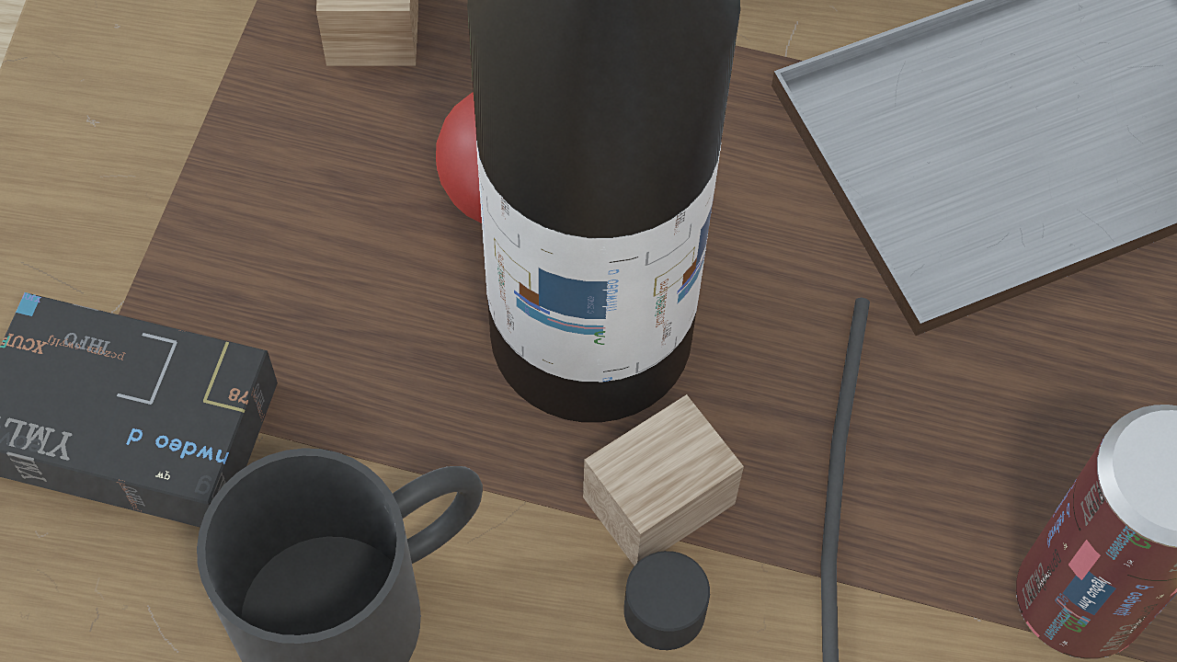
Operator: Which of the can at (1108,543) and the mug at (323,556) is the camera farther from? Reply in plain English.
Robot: I'd go with the mug.
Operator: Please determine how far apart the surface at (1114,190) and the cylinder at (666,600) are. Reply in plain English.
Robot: Just about 292 millimetres.
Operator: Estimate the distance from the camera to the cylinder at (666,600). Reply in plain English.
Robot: Depth: 711 millimetres.
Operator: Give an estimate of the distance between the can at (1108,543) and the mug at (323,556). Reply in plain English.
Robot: Looks like 308 millimetres.
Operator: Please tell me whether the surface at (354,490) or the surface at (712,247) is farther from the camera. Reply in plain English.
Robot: The surface at (712,247).
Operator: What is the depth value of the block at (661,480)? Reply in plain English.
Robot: That's 718 millimetres.
